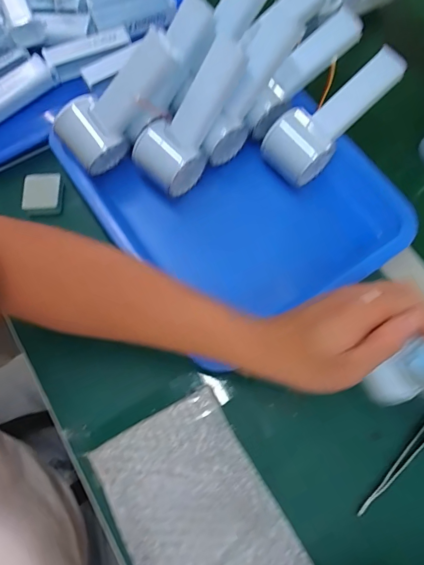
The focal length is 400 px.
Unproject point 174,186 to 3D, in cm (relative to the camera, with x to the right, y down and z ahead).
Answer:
(-3.8, -9.7, 40.2)

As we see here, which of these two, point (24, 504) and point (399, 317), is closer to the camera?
point (399, 317)

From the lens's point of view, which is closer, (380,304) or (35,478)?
(380,304)

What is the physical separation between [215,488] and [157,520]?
2.17 inches

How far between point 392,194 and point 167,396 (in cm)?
30.3

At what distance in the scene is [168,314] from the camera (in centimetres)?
30.3

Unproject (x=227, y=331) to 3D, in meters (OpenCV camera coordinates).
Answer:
(0.012, 0.037, 0.298)

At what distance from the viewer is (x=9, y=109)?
46.3 centimetres

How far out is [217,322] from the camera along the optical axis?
299 mm

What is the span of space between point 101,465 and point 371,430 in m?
0.246

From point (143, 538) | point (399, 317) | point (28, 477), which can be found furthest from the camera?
point (28, 477)

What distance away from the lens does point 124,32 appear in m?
0.474

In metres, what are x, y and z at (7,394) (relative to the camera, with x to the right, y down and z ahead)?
(-0.257, 0.141, 0.498)

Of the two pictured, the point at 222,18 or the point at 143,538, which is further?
the point at 222,18

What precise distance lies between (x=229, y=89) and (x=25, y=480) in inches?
16.08

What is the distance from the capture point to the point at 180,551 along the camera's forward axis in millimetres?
330

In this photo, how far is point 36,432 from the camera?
0.473m

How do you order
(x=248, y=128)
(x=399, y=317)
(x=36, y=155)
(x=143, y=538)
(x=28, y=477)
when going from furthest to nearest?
1. (x=36, y=155)
2. (x=248, y=128)
3. (x=28, y=477)
4. (x=143, y=538)
5. (x=399, y=317)

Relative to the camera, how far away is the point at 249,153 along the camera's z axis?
44.1 centimetres

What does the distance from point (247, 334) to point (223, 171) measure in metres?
0.226

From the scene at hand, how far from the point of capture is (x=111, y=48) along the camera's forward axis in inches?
18.48

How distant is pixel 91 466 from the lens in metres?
0.354

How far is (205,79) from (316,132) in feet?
0.413
